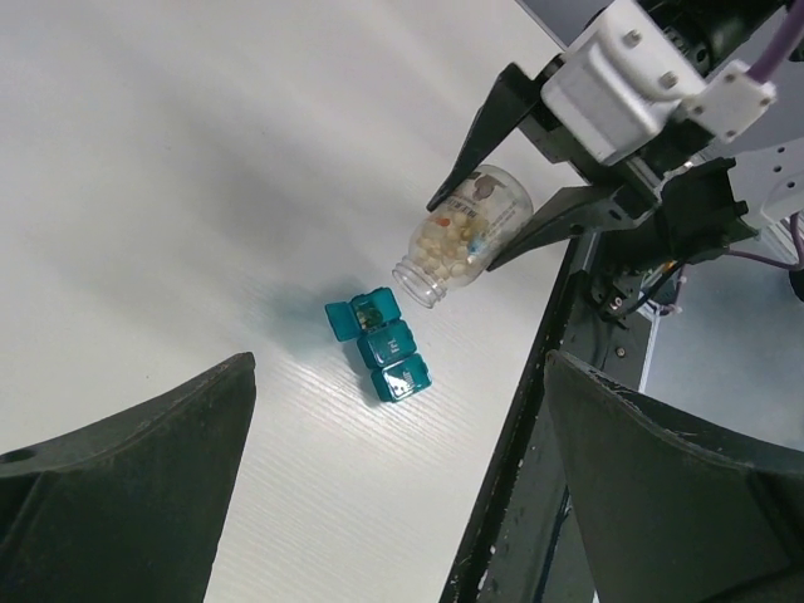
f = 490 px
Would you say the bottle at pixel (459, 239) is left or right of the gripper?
right
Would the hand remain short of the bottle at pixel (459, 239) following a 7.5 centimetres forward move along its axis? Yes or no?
yes
